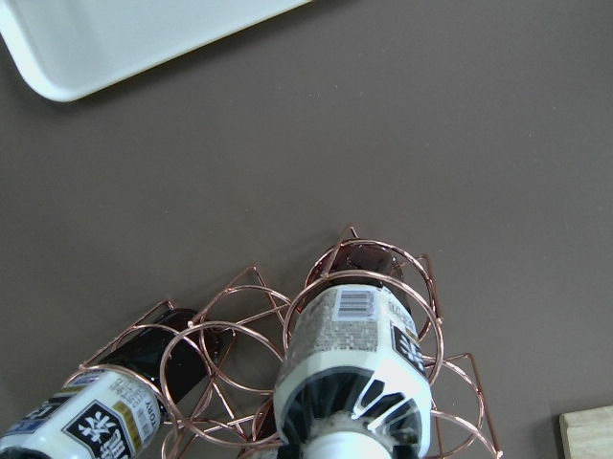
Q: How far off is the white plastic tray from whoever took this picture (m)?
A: 0.333m
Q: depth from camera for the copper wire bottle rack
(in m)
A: 0.387m
